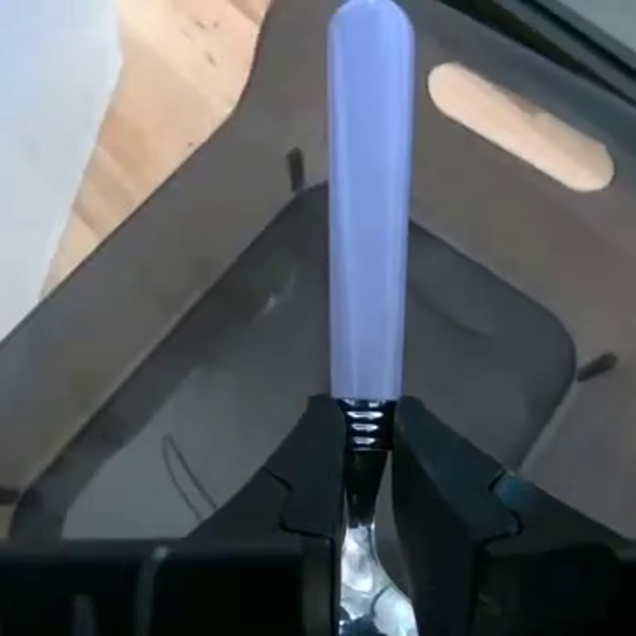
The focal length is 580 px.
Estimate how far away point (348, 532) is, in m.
0.099
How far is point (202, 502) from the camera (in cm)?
17.9
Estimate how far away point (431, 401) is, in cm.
19.2
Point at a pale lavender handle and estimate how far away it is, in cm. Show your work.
Pixel: (371, 32)
Edge pixels: (331, 199), (408, 199)
Size in the image = 408 - 331 = 77 px
True size: about 1.6 cm
Depth = focal length * true size / size in the image = 580 * 1.6 / 77 = 12.1 cm
